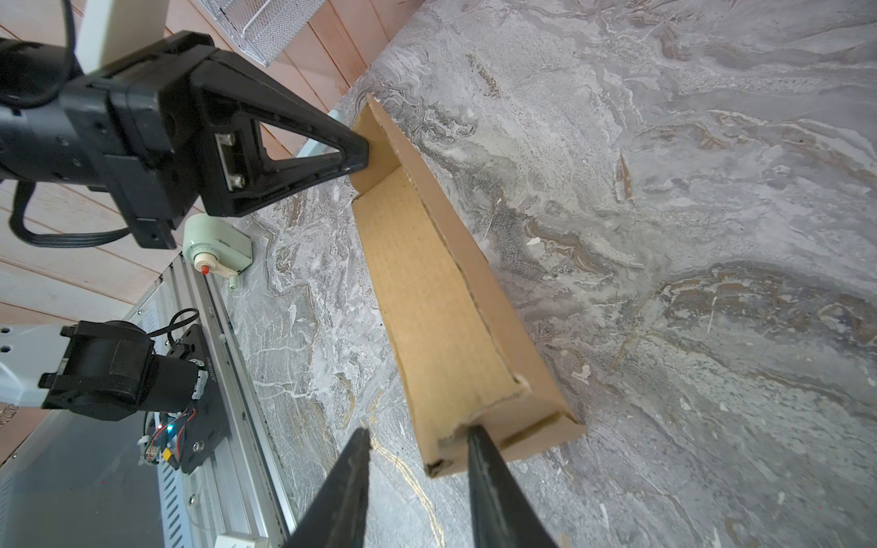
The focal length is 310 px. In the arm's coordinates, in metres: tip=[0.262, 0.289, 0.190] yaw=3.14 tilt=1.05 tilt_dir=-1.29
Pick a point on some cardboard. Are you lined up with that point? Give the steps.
Cardboard: at (409, 248)
Going straight down, the gripper lands at: (428, 445)
Gap right in the image ~ -0.013 m
Gap up in the image ~ 0.079 m
Image right, in the arm's axes = (cos(yaw), sin(yaw)) = (cos(3.14), sin(3.14)) = (-1.000, 0.002)
Image up, in the arm's axes = (-sin(yaw), cos(yaw)) = (-0.002, -1.000)
Move = gap right * image right + gap up * image up = -0.013 * (-1.000, 0.002) + 0.079 * (-0.002, -1.000) = (0.013, -0.079) m
Goal = tip + move = (0.262, 0.289) + (0.013, -0.079) = (0.275, 0.210) m
Distance to move = sqrt(0.013**2 + (-0.079)**2) = 0.080 m
Lined up (within 0.02 m)? 0.080 >= 0.02, so no
